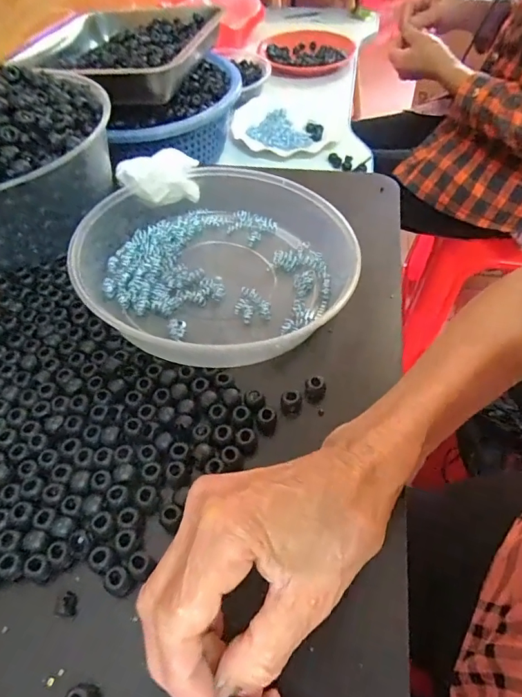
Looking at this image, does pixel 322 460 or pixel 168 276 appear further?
pixel 168 276

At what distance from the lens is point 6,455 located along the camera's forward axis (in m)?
0.309

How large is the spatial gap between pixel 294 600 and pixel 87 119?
0.429 metres

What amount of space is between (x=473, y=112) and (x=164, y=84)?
467 mm

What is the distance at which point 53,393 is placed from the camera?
13.35 inches

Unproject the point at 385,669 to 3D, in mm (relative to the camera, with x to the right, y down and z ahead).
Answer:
(66, 170, 243)

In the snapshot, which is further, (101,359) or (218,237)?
(218,237)

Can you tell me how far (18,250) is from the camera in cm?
42.3

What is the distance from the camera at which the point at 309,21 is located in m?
1.091

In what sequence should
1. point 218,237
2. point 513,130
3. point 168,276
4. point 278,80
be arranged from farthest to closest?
1. point 278,80
2. point 513,130
3. point 218,237
4. point 168,276

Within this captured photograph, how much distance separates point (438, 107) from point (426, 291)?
0.371 meters

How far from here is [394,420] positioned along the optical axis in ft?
0.739

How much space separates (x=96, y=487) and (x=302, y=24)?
118.8 cm

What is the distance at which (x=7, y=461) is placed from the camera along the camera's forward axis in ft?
1.003

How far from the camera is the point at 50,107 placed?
0.406 meters

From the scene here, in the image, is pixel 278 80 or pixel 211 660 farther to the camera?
pixel 278 80

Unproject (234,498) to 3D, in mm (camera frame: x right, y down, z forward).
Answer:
(-11, 61, 186)

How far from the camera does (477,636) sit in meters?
0.331

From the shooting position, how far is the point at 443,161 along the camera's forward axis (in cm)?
81.4

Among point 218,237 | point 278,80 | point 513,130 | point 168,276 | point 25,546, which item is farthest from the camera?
point 278,80

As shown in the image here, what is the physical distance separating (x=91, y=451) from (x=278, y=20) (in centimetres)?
121.0

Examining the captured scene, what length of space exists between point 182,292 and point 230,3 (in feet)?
3.243

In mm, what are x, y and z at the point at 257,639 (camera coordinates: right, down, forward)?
(-1, 116, 184)
